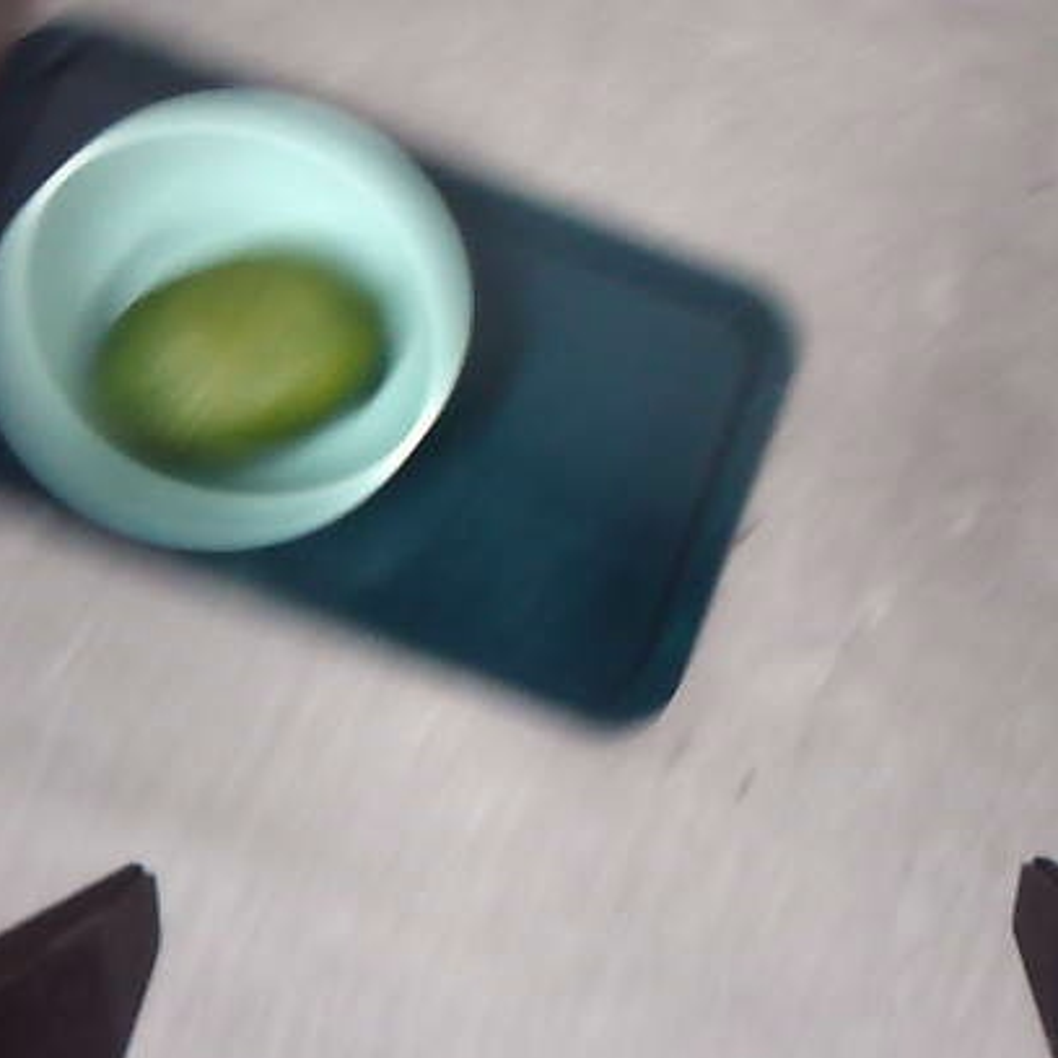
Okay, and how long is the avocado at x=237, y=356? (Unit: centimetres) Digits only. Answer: 8.1
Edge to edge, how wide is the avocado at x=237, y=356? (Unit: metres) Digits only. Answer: 0.053
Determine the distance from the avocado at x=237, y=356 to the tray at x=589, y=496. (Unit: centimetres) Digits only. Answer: 11.7
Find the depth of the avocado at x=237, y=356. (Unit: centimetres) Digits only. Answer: 31.8
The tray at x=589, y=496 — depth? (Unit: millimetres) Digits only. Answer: 378
